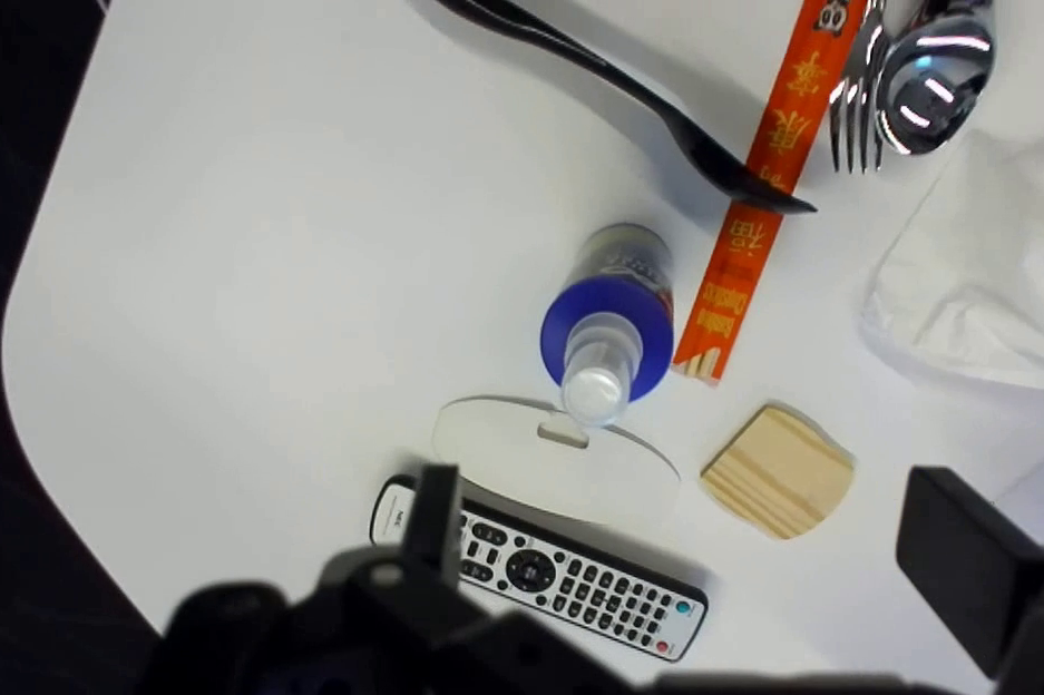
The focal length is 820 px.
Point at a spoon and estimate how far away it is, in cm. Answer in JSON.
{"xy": [937, 68], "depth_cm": 36.1}
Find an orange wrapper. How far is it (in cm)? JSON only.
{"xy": [793, 90], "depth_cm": 39.6}
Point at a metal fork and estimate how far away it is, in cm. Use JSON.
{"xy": [854, 101], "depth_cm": 38.8}
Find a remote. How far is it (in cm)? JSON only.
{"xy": [522, 560], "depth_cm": 49.2}
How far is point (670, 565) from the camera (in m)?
0.505
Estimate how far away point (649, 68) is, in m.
0.403
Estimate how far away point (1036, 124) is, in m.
0.385
